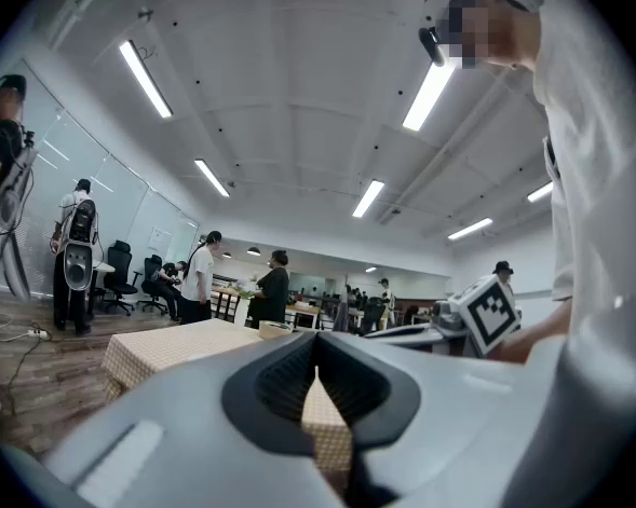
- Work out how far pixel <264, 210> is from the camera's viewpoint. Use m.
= 4.518
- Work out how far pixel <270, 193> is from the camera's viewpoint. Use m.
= 4.436
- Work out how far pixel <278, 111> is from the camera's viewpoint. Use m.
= 2.137
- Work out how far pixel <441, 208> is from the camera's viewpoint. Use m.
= 3.597
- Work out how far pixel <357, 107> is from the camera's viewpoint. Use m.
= 1.936
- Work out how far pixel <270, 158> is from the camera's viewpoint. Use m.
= 3.227
